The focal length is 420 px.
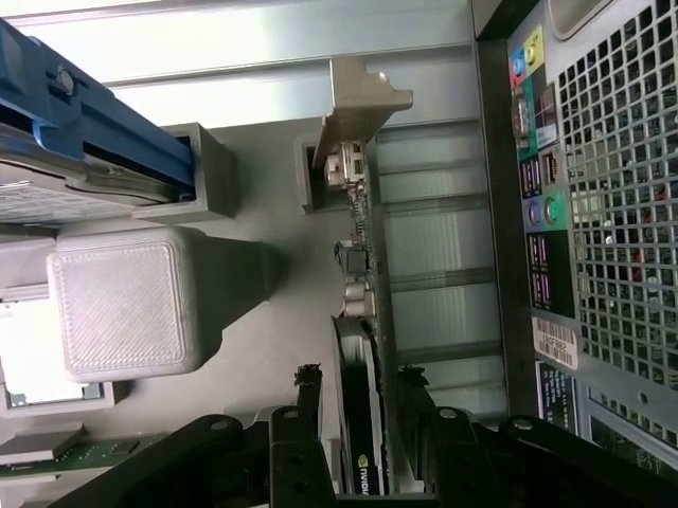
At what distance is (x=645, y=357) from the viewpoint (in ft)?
0.435

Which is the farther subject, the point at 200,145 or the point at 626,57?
the point at 200,145

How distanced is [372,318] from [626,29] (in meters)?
0.120

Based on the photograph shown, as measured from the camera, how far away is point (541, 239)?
0.616 ft

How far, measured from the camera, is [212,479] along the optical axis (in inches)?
3.55

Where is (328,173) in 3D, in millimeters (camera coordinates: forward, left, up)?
(162, 3, 33)

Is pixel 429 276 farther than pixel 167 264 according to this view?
Yes

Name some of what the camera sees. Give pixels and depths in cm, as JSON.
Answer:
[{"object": "gpu", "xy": [357, 423], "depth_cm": 14.3}]

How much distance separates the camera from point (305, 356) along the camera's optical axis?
8.54 inches

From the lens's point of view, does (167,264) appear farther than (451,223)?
No

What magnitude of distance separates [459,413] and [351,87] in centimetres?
8.5

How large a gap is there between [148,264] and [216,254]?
2.6 cm

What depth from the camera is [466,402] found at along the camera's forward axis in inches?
8.72

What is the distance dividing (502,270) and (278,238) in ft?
0.374

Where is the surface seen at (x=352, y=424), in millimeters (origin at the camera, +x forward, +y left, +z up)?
(143, -5, -57)

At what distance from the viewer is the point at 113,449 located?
0.674 feet

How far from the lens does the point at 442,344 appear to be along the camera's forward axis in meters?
0.222

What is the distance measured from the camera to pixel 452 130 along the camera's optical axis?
0.712 ft
